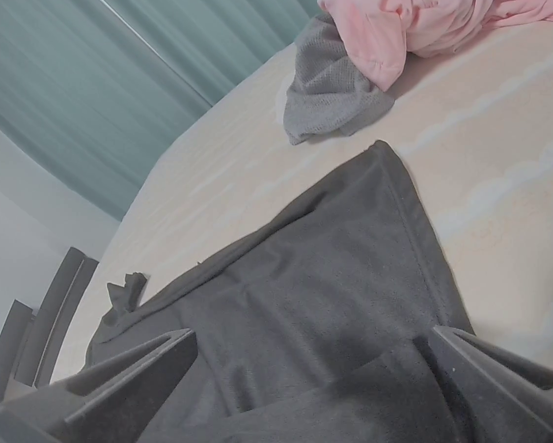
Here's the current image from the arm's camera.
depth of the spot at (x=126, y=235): 29.8 in.
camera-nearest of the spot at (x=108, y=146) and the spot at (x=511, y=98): The spot at (x=511, y=98).
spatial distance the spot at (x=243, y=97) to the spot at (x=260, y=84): 3.1 in.
